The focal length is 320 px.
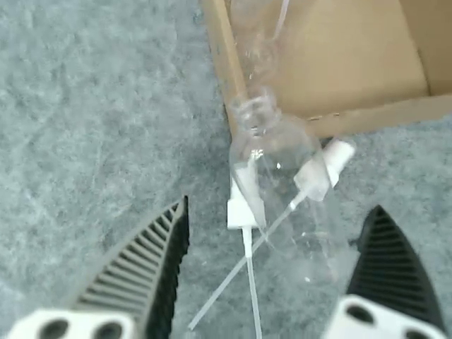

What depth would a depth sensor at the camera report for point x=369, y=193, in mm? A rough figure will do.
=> The depth is 199 mm.
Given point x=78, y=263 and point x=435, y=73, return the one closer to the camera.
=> Point x=78, y=263 is the nearer one.
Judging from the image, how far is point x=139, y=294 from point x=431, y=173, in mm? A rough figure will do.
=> They're about 194 mm apart.
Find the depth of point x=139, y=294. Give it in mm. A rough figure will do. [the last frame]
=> Depth: 85 mm.
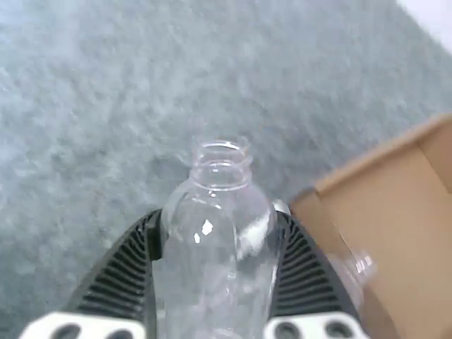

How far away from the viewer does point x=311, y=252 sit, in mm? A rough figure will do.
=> Approximately 105 mm.
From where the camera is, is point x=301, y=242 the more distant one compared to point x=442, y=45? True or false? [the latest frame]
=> false
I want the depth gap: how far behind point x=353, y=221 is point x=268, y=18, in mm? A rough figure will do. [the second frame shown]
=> I'd say 86 mm.
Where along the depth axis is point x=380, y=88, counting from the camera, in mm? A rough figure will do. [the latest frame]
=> 416 mm, roughly.
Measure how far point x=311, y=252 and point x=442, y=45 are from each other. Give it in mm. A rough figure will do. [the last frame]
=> It's about 487 mm.
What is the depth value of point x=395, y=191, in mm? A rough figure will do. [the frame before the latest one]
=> Depth: 199 mm.
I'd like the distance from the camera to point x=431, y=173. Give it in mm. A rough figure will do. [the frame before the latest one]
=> 201 mm from the camera.
